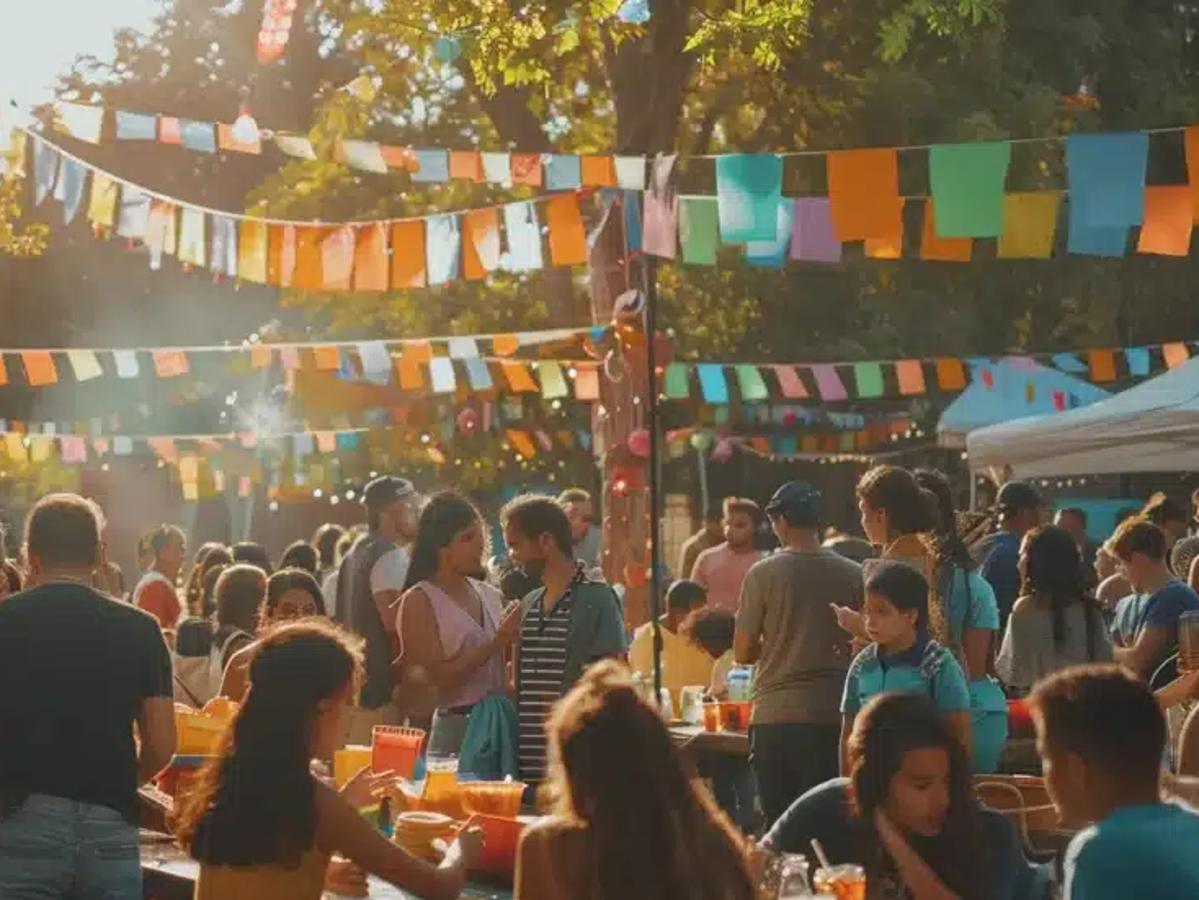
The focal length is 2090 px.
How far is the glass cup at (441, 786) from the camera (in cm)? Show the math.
Edge pixels: (441, 758), (441, 812)
Actual span ≈ 15.4 cm
Apparent span = 812 − 758 = 54 px
Depth = focal length × actual span ÷ apparent span = 2090 × 15.4 ÷ 54 = 596.0 cm
